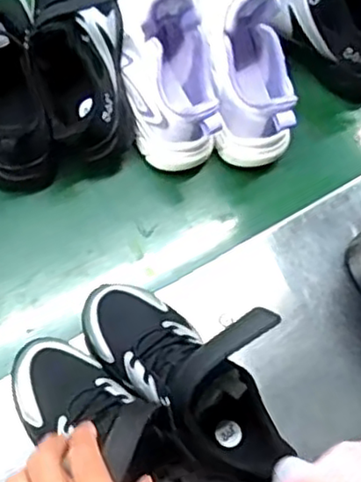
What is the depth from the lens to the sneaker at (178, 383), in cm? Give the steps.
Opposite edges: (81, 320), (280, 320)
True size across the view: about 16.1 cm
Apparent size = 280 - 81 = 199 px
Focal length: about 640 px
Depth = focal length * true size / apparent size = 640 * 16.1 / 199 = 51.8 cm
